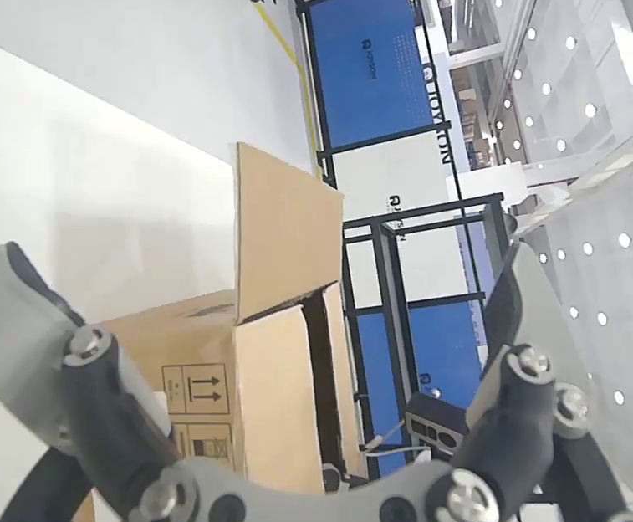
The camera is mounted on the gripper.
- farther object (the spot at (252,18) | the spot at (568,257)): The spot at (568,257)
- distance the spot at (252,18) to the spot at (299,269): 8.6 feet
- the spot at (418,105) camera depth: 10.2 feet
